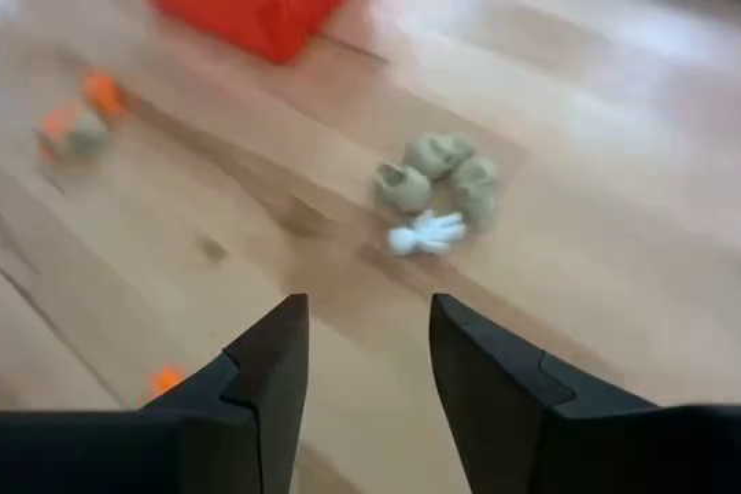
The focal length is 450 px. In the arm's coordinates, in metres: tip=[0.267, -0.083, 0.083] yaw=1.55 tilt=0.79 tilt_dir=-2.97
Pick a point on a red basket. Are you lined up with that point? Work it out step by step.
Red basket: at (266, 26)
Where the gripper would land if it went straight down: (402, 374)
Error right in the picture ≈ -0.060 m
Error up in the picture ≈ 0.180 m
Picture right, in the arm's axes = (cos(yaw), sin(yaw)) = (cos(1.55), sin(1.55)) = (0.021, 1.000)
Picture up, in the arm's axes = (-sin(yaw), cos(yaw)) = (-1.000, 0.021)
Move = error right * picture right + error up * picture up = -0.060 * (0.021, 1.000) + 0.180 * (-1.000, 0.021) = (-0.181, -0.056) m
Target = tip + move = (0.267, -0.083) + (-0.181, -0.056) = (0.086, -0.139) m
Length of the move = sqrt((-0.181)^2 + (-0.056)^2) = 0.189 m
Lined up (within 0.02 m)? 0.189 >= 0.02, so no
